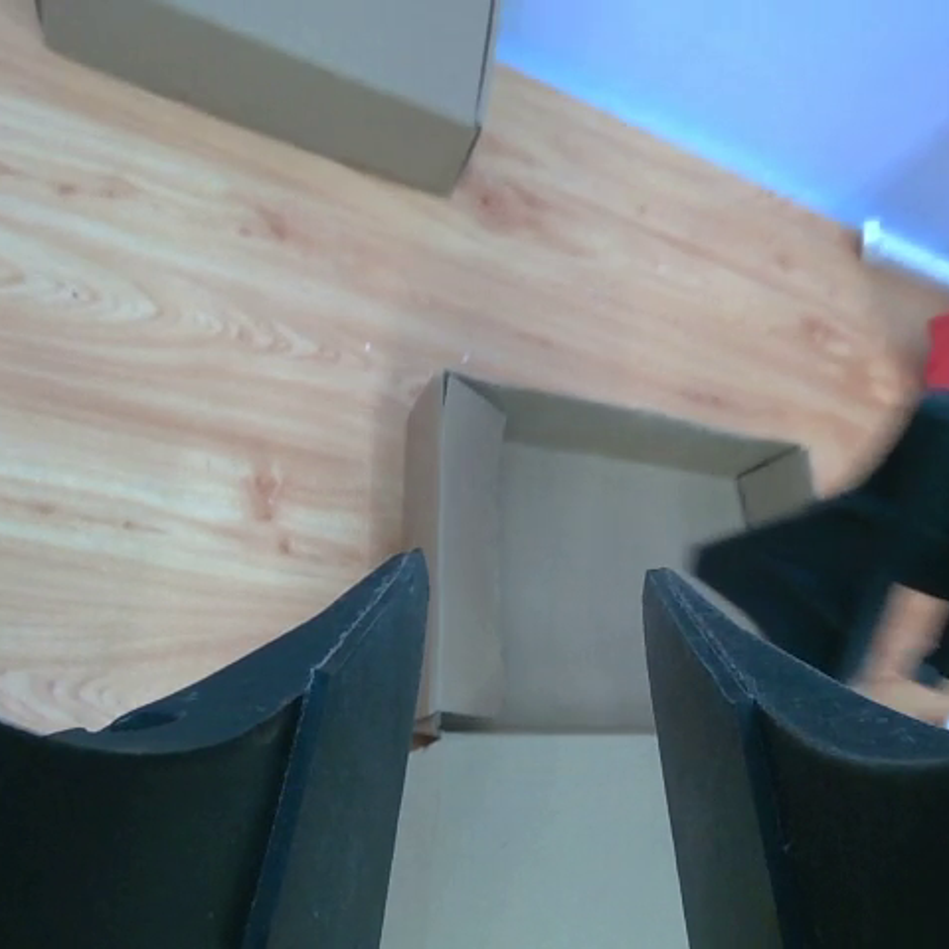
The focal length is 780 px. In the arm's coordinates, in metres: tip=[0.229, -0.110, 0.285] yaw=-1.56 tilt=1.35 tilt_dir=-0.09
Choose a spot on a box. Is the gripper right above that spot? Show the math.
Box: pixel (372, 84)
Spot straight below the gripper: (301, 740)
Offset right in the picture ≈ -0.027 m (measured parallel to the ground, though from here the point appears right of the landing spot)
Offset up in the picture ≈ 0.379 m
Picture right, in the arm's axes = (cos(yaw), sin(yaw)) = (cos(-1.56), sin(-1.56)) = (0.011, -1.000)
Picture up, in the arm's axes = (-sin(yaw), cos(yaw)) = (1.000, 0.011)
Move = offset right * picture right + offset up * picture up = -0.027 * (0.011, -1.000) + 0.379 * (1.000, 0.011) = (0.379, 0.031) m
Goal = tip + move = (0.229, -0.110) + (0.379, 0.031) = (0.608, -0.079) m
Distance to move = sqrt(0.379^2 + 0.031^2) = 0.380 m
Lined up (within 0.02 m)? 0.380 >= 0.02, so no
